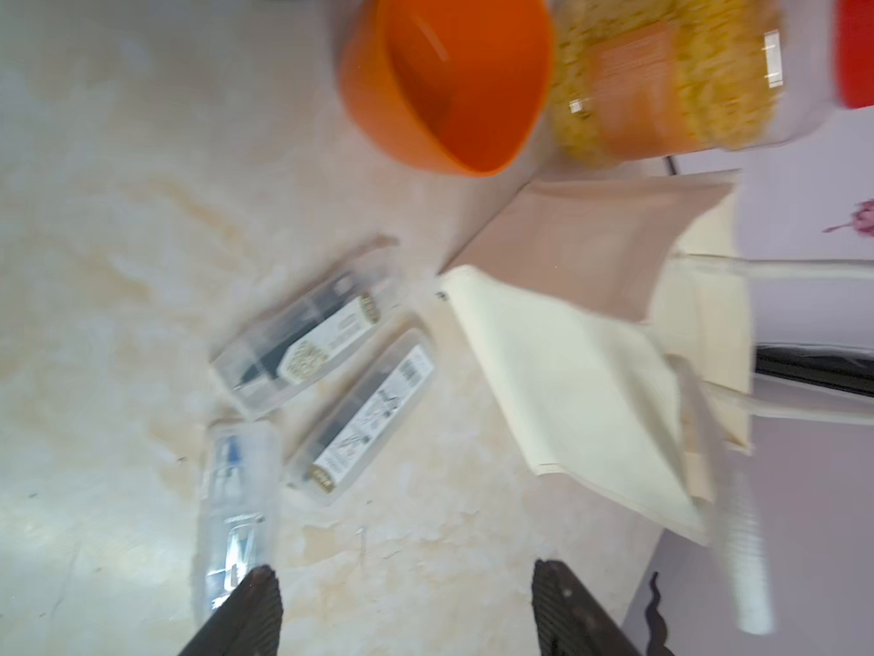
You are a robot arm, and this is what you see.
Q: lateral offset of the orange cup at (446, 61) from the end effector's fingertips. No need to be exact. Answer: Right by 30 mm
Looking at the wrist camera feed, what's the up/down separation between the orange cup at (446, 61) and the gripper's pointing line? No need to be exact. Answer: Up by 118 mm
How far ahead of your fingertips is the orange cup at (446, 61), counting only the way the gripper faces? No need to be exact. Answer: Roughly 282 mm
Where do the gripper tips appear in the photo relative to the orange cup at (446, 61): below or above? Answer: Below
